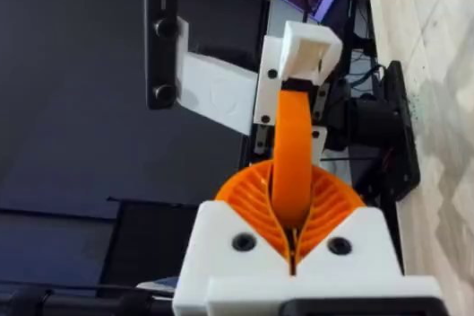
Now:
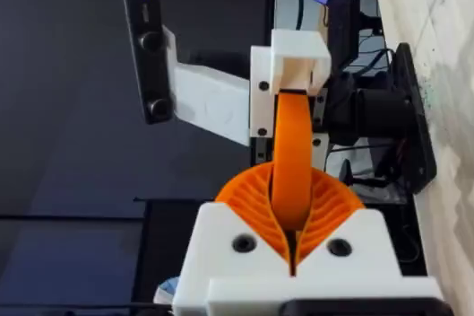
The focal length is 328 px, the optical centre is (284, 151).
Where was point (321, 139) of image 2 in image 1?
[320, 133]
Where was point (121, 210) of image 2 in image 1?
[92, 209]
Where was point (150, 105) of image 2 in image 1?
[155, 90]
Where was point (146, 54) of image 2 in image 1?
[159, 39]
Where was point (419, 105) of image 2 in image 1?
[407, 117]
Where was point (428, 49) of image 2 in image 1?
[419, 67]
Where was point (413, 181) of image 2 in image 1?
[397, 189]
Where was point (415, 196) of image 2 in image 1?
[397, 203]
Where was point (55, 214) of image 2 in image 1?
[19, 208]
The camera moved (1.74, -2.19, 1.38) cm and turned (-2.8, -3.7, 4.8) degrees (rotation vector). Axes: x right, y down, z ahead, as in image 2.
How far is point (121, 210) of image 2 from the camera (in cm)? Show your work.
Match in image 1: (92, 209)
Lens distortion: small
With the camera's turn undone = (92, 209) rotated by (2.8, 3.7, -4.8) degrees = (125, 205)
Shift in y = 205 - 210 = -5 px, too small to triangulate
Depth ≈ 179.5 cm
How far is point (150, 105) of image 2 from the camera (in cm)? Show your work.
Match in image 1: (155, 90)
Lens distortion: small
With the camera's turn undone = (155, 90) rotated by (2.8, 3.7, -4.8) degrees = (173, 85)
Shift in x = 173 - 150 = 23 px
Pixels from centre = 173 - 284 = -111 px
Depth = (focal length * move right - pixels from centre * move ahead) / shift = (328 * 1.74 - (-111) * 1.38) / 23 = (570.72 - (-153.18)) / 23 = 723.9 / 23 = 31.5 cm
